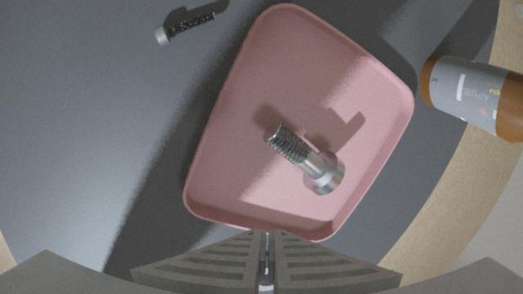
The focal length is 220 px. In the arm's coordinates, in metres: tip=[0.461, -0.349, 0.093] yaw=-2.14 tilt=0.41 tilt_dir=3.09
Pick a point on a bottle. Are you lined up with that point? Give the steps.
Bottle: pixel (476, 94)
Spot straight below the gripper: (245, 157)
Offset right in the picture ≈ 0.189 m
Offset up in the picture ≈ 0.075 m
Picture right, in the arm's axes = (cos(yaw), sin(yaw)) = (cos(-2.14), sin(-2.14)) = (-0.539, -0.842)
Picture up, in the arm's axes = (-sin(yaw), cos(yaw)) = (0.842, -0.539)
Move = offset right × picture right + offset up × picture up = 0.189 × (-0.539, -0.842) + 0.075 × (0.842, -0.539) = (-0.039, -0.200) m
New position = tip + move = (0.461, -0.349) + (-0.039, -0.200) = (0.422, -0.549) m
Distance to move = √((-0.039)² + (-0.200)²) = 0.204 m
Lined up (within 0.02 m)? 0.204 ≥ 0.02, so no
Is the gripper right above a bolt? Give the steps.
Bolt: pixel (306, 159)
Spot straight below the gripper: (245, 157)
Offset right in the picture ≈ 0.045 m
Offset up in the picture ≈ 0.007 m
Picture right, in the arm's axes = (cos(yaw), sin(yaw)) = (cos(-2.14), sin(-2.14)) = (-0.539, -0.842)
Picture up, in the arm's axes = (-sin(yaw), cos(yaw)) = (0.842, -0.539)
Move = offset right × picture right + offset up × picture up = 0.045 × (-0.539, -0.842) + 0.007 × (0.842, -0.539) = (-0.018, -0.042) m
New position = tip + move = (0.461, -0.349) + (-0.018, -0.042) = (0.443, -0.391) m
Distance to move = √((-0.018)² + (-0.042)²) = 0.046 m
Lined up (within 0.02 m)? 0.046 ≥ 0.02, so no
